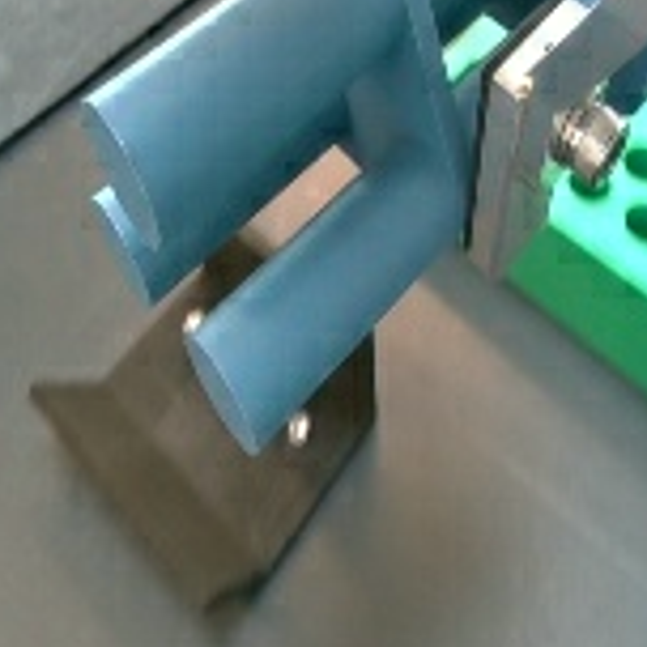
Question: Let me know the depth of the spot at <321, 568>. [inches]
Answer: The spot at <321, 568> sits 11.8 in from the camera.

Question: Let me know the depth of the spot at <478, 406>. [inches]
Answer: The spot at <478, 406> sits 13.0 in from the camera.

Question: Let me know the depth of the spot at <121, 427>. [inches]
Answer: The spot at <121, 427> sits 12.8 in from the camera.

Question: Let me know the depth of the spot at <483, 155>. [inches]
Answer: The spot at <483, 155> sits 4.4 in from the camera.

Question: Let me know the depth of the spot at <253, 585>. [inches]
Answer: The spot at <253, 585> sits 11.8 in from the camera.

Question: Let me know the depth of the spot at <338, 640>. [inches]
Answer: The spot at <338, 640> sits 11.3 in from the camera.

